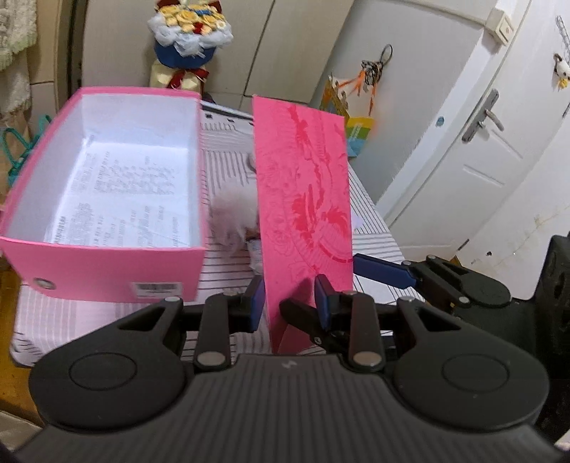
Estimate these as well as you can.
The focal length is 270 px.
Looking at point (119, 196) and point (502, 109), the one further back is point (502, 109).
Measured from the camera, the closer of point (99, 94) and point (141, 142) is point (99, 94).
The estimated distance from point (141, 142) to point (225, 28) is fifty centimetres.
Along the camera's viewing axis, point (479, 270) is one hundred thirty-four centimetres out.
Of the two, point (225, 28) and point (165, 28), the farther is point (225, 28).
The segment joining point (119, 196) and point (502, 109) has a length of one hundred twelve centimetres.
